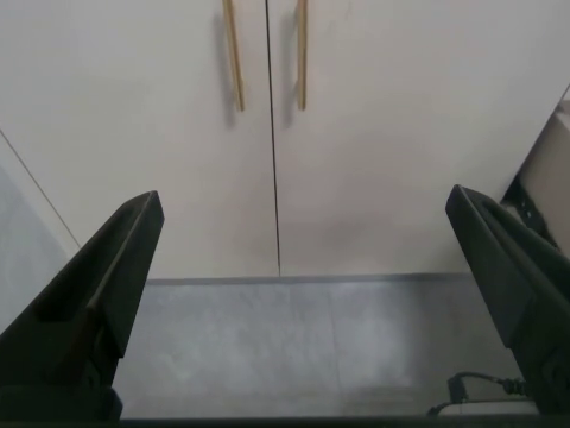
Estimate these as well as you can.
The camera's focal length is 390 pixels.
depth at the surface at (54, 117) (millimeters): 515
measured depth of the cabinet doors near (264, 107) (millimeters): 513
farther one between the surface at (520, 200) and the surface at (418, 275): surface at (418, 275)
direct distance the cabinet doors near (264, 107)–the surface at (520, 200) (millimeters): 465
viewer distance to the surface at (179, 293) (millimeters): 928
